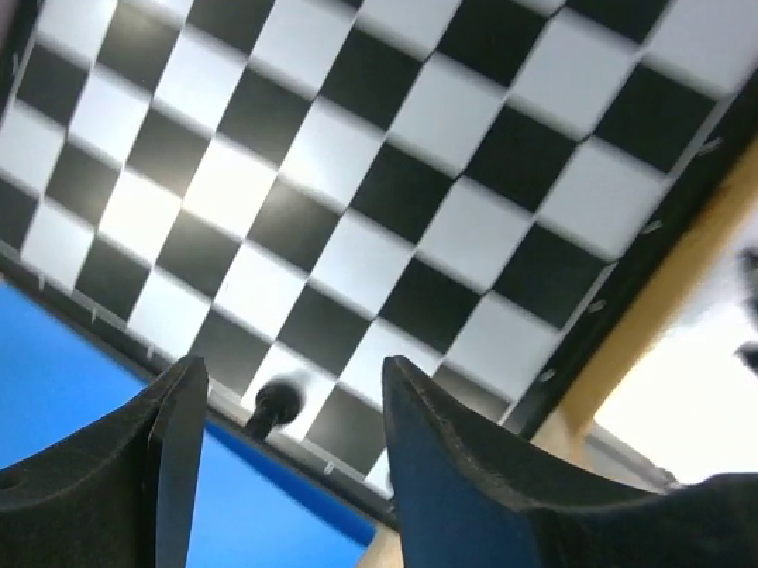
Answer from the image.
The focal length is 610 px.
tool tip to the blue sheet near (278, 541), distance please
[A] 16 centimetres
[B] 8 centimetres
-> [A]
